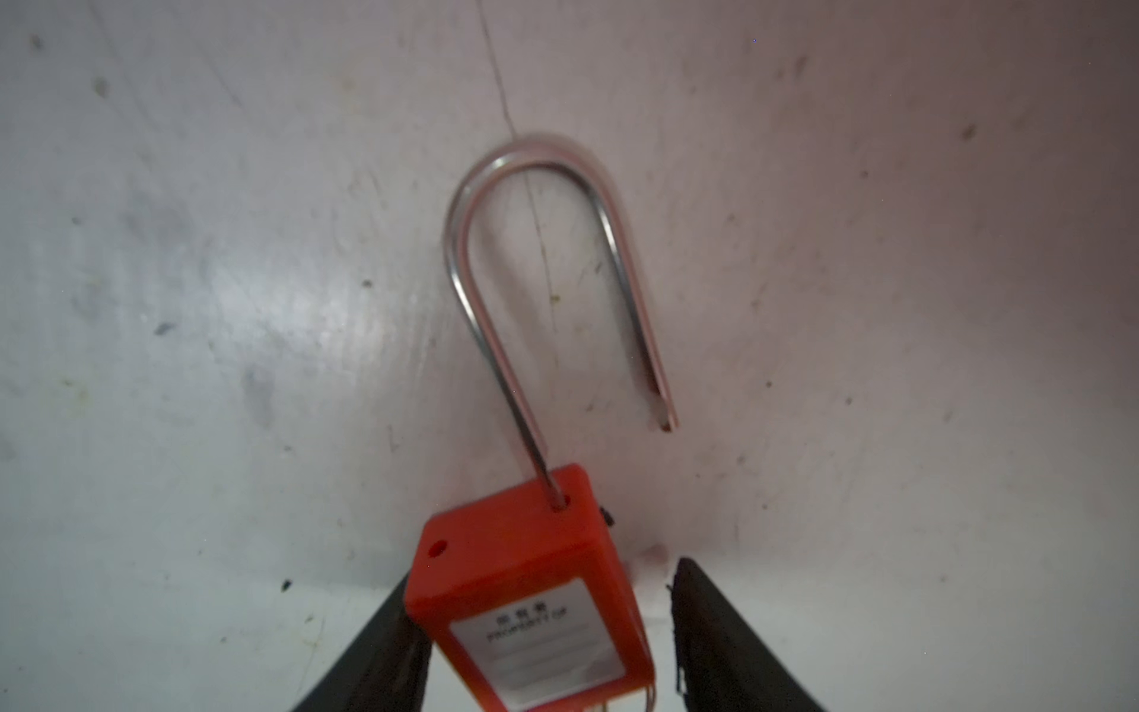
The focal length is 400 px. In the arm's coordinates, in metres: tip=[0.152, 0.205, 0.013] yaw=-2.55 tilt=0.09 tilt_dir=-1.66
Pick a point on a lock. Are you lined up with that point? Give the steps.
Lock: at (519, 599)
Going straight down, the gripper lands at: (542, 582)
Gap right in the image ≈ -0.005 m
Gap up in the image ≈ 0.016 m (measured in the arm's xy plane; from this camera angle, the point appears below the landing spot)
Image right, in the arm's axes = (cos(yaw), sin(yaw)) = (cos(-2.55), sin(-2.55)) = (-0.830, -0.558)
Image up, in the arm's axes = (-sin(yaw), cos(yaw)) = (0.558, -0.830)
Move = gap right × image right + gap up × image up = -0.005 × (-0.830, -0.558) + 0.016 × (0.558, -0.830) = (0.013, -0.010) m
Target = tip + move = (0.152, 0.205) + (0.013, -0.010) = (0.165, 0.195) m
Length of the move = √(0.013² + (-0.010)²) = 0.016 m
Lined up (within 0.02 m)? 0.016 < 0.02, so yes
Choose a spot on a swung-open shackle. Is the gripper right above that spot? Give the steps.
Swung-open shackle: at (531, 152)
Going straight down, the gripper lands at: (542, 582)
Gap right in the image ≈ -0.002 m
Gap up in the image ≈ 0.087 m
Image right, in the arm's axes = (cos(yaw), sin(yaw)) = (cos(-2.55), sin(-2.55)) = (-0.830, -0.558)
Image up, in the arm's axes = (-sin(yaw), cos(yaw)) = (0.558, -0.830)
Move = gap right × image right + gap up × image up = -0.002 × (-0.830, -0.558) + 0.087 × (0.558, -0.830) = (0.050, -0.071) m
Target = tip + move = (0.152, 0.205) + (0.050, -0.071) = (0.202, 0.134) m
Length of the move = √(0.050² + (-0.071)²) = 0.087 m
Lined up (within 0.02 m)? 0.087 ≥ 0.02, so no
